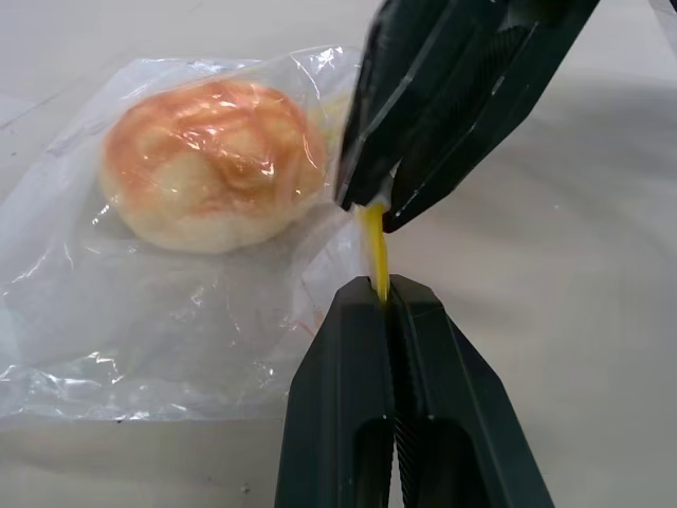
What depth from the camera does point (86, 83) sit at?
0.201m

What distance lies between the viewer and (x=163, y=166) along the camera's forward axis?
143mm

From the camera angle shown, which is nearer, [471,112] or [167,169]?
[471,112]

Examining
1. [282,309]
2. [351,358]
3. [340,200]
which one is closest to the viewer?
[351,358]

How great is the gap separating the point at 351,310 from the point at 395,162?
0.111ft

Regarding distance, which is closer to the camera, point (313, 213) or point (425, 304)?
point (425, 304)

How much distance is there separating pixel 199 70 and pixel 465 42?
0.167 metres

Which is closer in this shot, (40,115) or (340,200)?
(340,200)

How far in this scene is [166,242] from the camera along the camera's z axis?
145 mm

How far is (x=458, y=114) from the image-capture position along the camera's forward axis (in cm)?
7.9

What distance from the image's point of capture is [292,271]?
144 millimetres

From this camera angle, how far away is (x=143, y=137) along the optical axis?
14.7cm

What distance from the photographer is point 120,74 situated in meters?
0.204

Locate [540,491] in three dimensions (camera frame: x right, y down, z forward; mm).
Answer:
(26, 31, 53)

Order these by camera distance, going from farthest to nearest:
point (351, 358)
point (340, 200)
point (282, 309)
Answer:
1. point (282, 309)
2. point (340, 200)
3. point (351, 358)

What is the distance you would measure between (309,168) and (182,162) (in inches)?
1.76

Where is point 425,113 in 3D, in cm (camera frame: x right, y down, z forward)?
(1.6, -2.7, 8.0)

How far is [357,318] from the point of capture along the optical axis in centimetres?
7.2

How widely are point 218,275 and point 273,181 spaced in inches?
1.51

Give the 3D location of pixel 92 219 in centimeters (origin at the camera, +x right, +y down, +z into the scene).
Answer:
(-9.3, -1.3, 15.3)

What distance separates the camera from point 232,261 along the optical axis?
147mm

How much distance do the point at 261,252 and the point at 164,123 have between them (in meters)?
0.059
